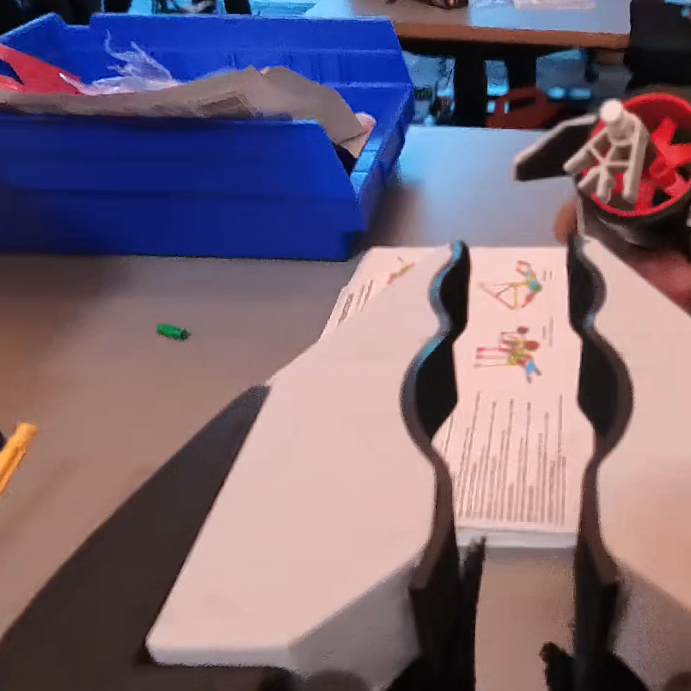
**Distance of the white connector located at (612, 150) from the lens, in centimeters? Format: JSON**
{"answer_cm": 17}

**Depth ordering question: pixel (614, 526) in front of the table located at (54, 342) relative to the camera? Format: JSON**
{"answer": true}

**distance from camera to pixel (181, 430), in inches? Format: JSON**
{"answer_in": 15}

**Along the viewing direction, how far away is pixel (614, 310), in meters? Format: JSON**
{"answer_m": 0.10}

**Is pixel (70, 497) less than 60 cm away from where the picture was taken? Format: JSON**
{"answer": true}

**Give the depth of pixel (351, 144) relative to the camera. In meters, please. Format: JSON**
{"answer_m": 0.54}

